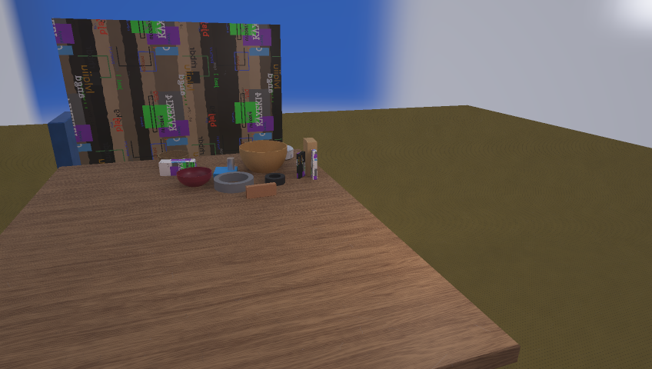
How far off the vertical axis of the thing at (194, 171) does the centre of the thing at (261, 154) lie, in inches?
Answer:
9 in.
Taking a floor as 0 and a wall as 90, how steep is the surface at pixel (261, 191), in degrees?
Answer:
90 deg.
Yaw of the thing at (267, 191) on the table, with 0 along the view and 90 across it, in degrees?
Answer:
66 deg.
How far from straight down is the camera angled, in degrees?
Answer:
70 deg.
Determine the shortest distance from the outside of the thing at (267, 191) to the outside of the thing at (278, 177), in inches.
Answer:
2 in.
